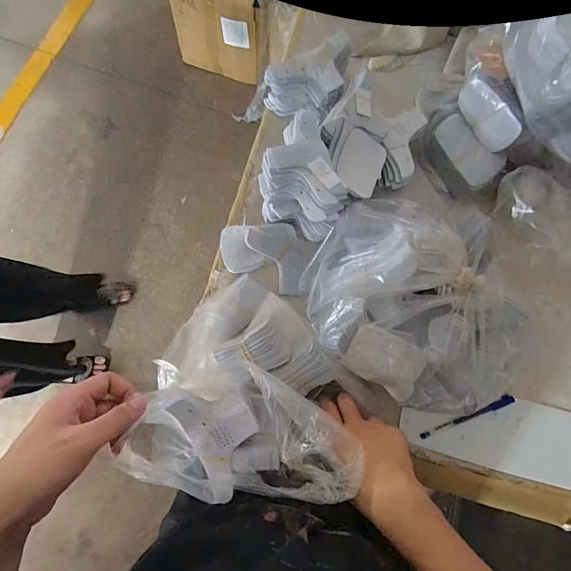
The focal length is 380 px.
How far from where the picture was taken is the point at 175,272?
1.476 meters

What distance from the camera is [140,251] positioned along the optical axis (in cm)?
147.5

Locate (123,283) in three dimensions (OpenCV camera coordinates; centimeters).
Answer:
(-61.5, -0.6, 142.2)

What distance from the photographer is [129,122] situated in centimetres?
161.7

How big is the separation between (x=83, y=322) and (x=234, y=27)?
1.253 meters

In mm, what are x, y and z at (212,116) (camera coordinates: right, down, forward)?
(-308, -708, 1579)

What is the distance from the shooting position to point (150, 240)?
4.875 ft

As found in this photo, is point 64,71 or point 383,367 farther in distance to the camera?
point 64,71

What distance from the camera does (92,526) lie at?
1.285 m

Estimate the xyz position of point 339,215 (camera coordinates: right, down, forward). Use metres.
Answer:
(0.074, -0.096, 0.518)

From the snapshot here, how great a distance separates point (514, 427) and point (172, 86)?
5.668 ft

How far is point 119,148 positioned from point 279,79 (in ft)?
4.139

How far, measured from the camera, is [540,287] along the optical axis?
1.684 ft

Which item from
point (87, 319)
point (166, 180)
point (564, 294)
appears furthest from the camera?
point (166, 180)

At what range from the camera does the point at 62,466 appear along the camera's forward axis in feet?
0.901

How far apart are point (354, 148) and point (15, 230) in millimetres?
1515

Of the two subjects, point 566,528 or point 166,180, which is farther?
point 166,180

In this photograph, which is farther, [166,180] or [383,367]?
[166,180]

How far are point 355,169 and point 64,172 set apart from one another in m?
1.476

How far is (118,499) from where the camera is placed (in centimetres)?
130.6

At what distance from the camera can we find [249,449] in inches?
16.09

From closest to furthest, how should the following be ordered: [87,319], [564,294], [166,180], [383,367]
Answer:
[383,367]
[564,294]
[87,319]
[166,180]

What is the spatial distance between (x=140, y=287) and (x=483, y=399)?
4.189 ft
